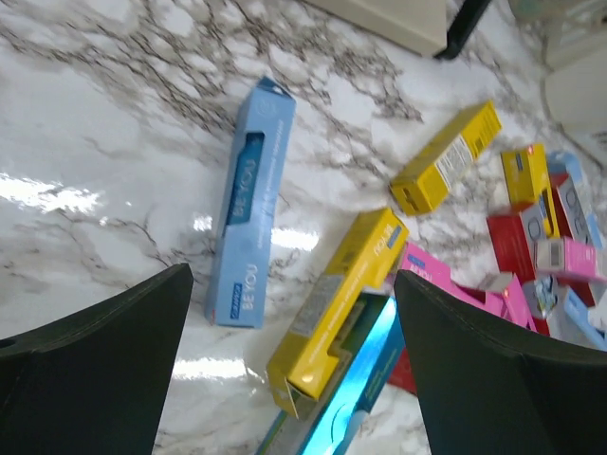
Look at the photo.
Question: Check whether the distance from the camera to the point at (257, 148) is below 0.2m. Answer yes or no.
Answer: no

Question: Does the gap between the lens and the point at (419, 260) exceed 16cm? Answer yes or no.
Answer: yes

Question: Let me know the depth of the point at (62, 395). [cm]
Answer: 7.4cm or so.

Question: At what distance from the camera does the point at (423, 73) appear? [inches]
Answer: Somewhere near 15.7in.

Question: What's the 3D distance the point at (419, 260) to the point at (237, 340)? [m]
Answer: That's roughly 0.169m.

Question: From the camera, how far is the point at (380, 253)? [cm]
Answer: The point at (380, 253) sits about 30.2cm away.

